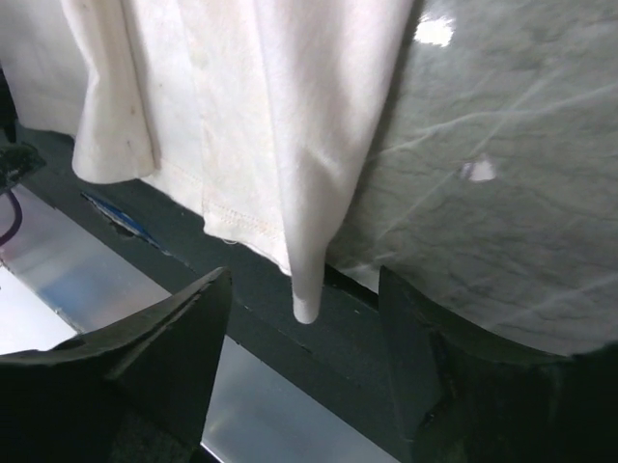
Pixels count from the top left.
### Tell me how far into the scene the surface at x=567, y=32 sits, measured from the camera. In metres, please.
0.082 metres

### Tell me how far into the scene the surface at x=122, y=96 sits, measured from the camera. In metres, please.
0.174 metres

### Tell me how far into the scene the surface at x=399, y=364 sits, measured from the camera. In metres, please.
0.113 metres

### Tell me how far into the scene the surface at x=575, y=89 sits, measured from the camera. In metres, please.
0.086 metres

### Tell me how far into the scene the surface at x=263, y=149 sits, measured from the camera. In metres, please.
0.156 metres

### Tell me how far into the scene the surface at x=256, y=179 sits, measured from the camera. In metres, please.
0.169 metres

